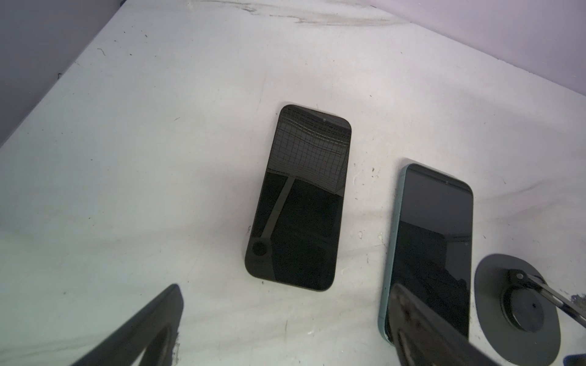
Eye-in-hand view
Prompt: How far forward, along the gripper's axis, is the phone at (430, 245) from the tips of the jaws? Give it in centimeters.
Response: 7.6

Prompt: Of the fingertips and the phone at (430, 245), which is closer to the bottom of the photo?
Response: the fingertips

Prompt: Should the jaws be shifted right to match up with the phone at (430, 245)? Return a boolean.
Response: true

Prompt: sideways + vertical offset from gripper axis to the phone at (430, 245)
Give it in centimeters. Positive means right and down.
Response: (12.9, 4.3)

